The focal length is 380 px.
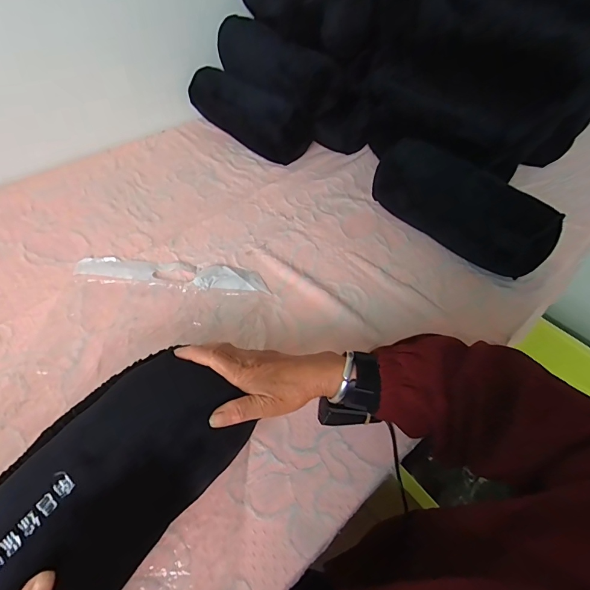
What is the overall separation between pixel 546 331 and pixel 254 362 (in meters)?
0.786

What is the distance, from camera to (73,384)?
1.491ft

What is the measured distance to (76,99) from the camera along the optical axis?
87.4 cm

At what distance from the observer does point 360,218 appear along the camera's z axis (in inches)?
27.14

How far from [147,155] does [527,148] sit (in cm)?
75.0

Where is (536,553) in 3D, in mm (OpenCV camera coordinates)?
(164, 176, 263)

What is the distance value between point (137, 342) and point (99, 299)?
0.101 meters

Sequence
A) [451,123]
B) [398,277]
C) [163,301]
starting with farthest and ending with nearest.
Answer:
[451,123], [398,277], [163,301]

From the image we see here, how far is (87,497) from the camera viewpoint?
0.299m

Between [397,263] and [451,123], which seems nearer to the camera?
[397,263]

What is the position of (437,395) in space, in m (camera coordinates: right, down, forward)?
(0.133, 0.093, 0.358)

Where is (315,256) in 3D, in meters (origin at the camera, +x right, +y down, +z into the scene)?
(0.033, -0.063, 0.625)

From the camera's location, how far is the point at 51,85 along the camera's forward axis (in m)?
0.851

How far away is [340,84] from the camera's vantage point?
72.9cm

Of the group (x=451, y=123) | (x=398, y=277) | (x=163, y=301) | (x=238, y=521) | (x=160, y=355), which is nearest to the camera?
(x=238, y=521)

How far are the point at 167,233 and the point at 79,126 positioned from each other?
505 millimetres

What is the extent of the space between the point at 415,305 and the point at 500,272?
0.159m

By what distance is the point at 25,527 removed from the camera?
0.919ft

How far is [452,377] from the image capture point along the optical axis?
0.359 metres

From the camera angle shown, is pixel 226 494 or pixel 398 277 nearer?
pixel 226 494

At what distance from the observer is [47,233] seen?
618 mm

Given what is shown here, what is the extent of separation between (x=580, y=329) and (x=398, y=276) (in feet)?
4.366
